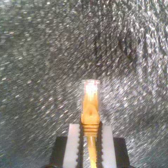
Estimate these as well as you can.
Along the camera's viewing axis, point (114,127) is 29.7 centimeters out.
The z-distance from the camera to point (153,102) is 28.7 centimeters.
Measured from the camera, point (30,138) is 30.9 centimeters away.
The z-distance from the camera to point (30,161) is 31.8 centimeters.
